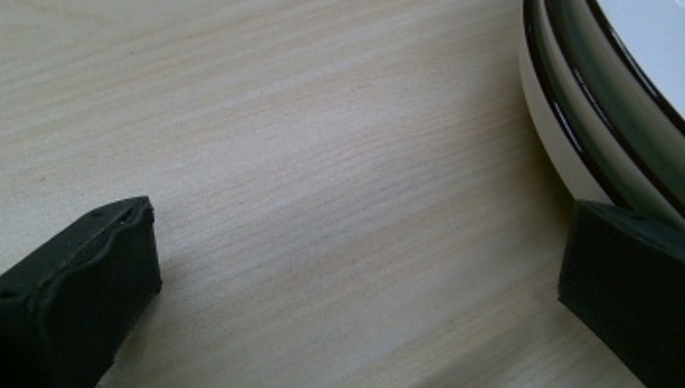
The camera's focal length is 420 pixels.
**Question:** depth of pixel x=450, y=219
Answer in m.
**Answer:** 0.12 m

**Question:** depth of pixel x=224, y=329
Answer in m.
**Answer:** 0.09 m

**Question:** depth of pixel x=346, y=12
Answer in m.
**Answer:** 0.15 m

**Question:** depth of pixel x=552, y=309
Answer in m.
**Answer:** 0.11 m

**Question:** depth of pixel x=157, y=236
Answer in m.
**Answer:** 0.10 m

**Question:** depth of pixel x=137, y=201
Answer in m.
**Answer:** 0.08 m

